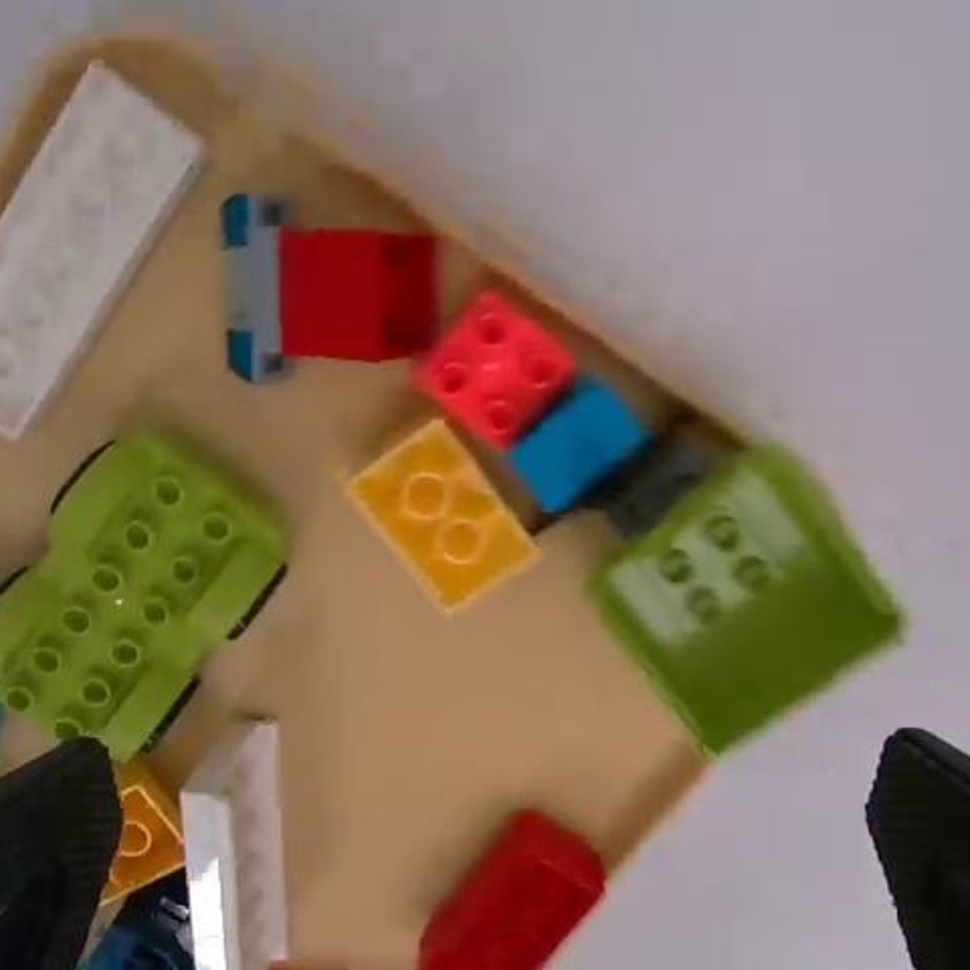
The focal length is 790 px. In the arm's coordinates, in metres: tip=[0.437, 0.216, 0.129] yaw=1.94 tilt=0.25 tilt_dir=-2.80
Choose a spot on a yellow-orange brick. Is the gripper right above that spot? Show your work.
Yellow-orange brick: at (439, 518)
Spot straight below the gripper: (493, 514)
Error right in the picture ~ -0.016 m
Error up in the picture ~ -0.001 m
Picture right, in the arm's axes = (cos(yaw), sin(yaw)) = (cos(1.94), sin(1.94)) = (-0.361, 0.933)
Picture up, in the arm's axes = (-sin(yaw), cos(yaw)) = (-0.933, -0.361)
Move = error right * picture right + error up * picture up = -0.016 * (-0.361, 0.933) + (-0.001) * (-0.933, -0.361) = (0.007, -0.015) m
Goal = tip + move = (0.437, 0.216) + (0.007, -0.015) = (0.444, 0.201) m
Distance to move = sqrt(0.007**2 + (-0.015)**2) = 0.017 m
Lined up (within 0.02 m)? 0.017 < 0.02, so yes
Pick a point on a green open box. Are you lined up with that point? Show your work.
Green open box: at (752, 599)
Spot straight below the gripper: (493, 514)
Error right in the picture ~ 0.071 m
Error up in the picture ~ -0.021 m
Picture right, in the arm's axes = (cos(yaw), sin(yaw)) = (cos(1.94), sin(1.94)) = (-0.361, 0.933)
Picture up, in the arm's axes = (-sin(yaw), cos(yaw)) = (-0.933, -0.361)
Move = error right * picture right + error up * picture up = 0.071 * (-0.361, 0.933) + (-0.021) * (-0.933, -0.361) = (-0.006, 0.074) m
Goal = tip + move = (0.437, 0.216) + (-0.006, 0.074) = (0.431, 0.290) m
Distance to move = sqrt((-0.006)**2 + 0.074**2) = 0.074 m
Lined up (within 0.02 m)? 0.074 >= 0.02, so no
